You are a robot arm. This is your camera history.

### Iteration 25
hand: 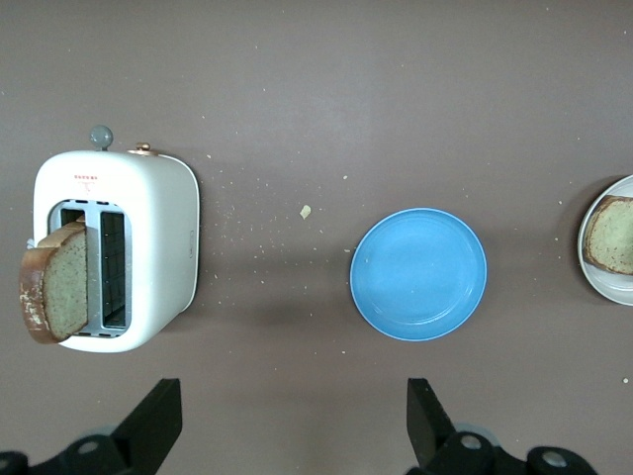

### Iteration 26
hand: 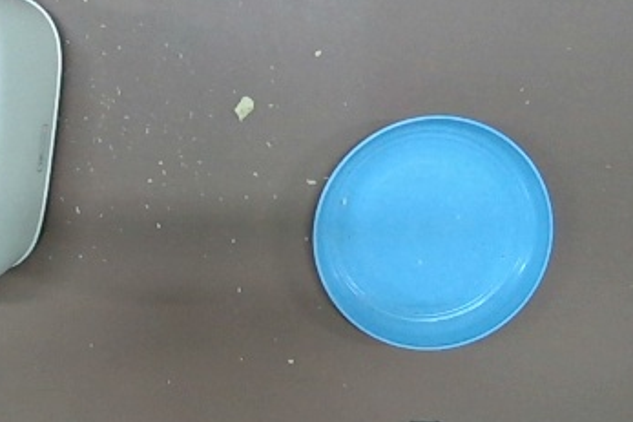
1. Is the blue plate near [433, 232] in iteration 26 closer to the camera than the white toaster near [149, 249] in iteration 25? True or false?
False
